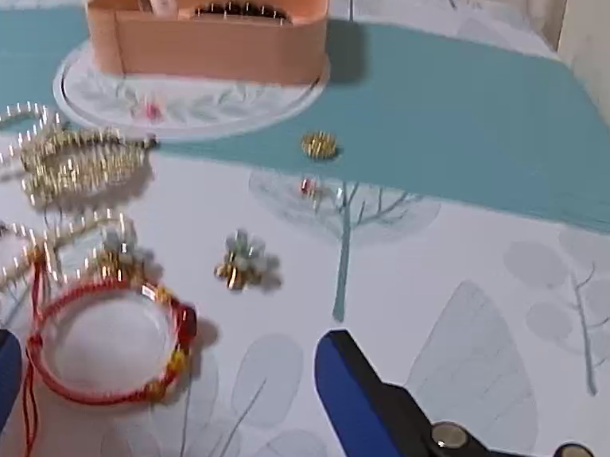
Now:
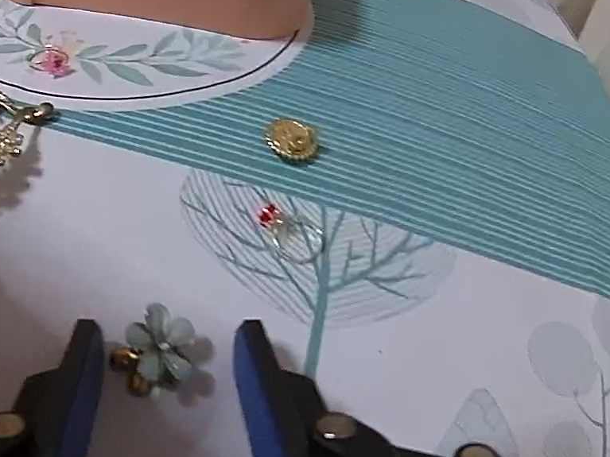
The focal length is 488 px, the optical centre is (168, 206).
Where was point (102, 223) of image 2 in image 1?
[199, 202]
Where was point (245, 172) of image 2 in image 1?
[289, 168]
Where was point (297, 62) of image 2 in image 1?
[320, 98]
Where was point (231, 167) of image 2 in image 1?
[280, 165]
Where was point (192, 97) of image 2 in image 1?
[249, 127]
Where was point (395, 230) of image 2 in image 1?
[395, 192]
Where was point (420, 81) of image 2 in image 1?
[411, 100]
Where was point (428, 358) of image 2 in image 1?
[424, 263]
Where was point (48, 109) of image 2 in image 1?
[152, 140]
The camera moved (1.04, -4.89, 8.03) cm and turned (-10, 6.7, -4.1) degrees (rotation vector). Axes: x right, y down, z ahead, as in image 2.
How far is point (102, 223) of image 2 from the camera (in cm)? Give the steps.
In image 1: (199, 202)
Lens distortion: small
Without the rotation = (199, 202) rotated by (10, -6.7, 4.1) degrees = (145, 116)
Parallax in y = 116 - 223 = -107 px
Pixels from centre = 116 - 206 = -90 px
Depth = (focal length * move down - pixels from centre * move ahead) / parallax = (488 * (-4.89) - (-90) * 8.03) / (-107) = (-2386.32 - (-722.7)) / (-107) = -1663.62 / (-107) = 15.5 cm
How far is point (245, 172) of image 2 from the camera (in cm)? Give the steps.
In image 1: (289, 168)
Lens distortion: small
Without the rotation = (289, 168) rotated by (10, -6.7, 4.1) degrees = (238, 89)
Parallax in y = 89 - 172 = -83 px
Pixels from centre = 89 - 206 = -117 px
Depth = (focal length * move down - pixels from centre * move ahead) / parallax = (488 * (-4.89) - (-117) * 8.03) / (-83) = (-2386.32 - (-939.51)) / (-83) = -1446.81 / (-83) = 17.4 cm
